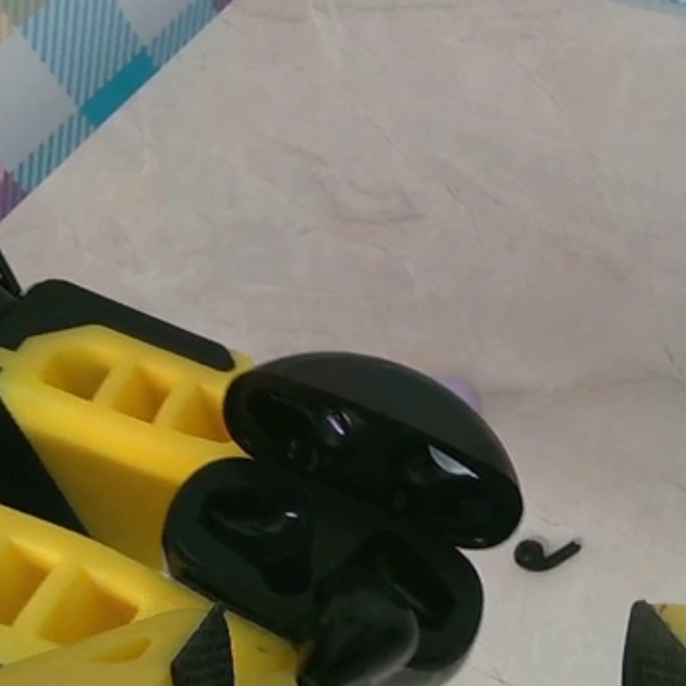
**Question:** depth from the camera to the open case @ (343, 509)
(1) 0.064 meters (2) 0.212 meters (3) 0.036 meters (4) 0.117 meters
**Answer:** 4

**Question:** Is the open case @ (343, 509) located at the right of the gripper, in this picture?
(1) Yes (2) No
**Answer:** 2

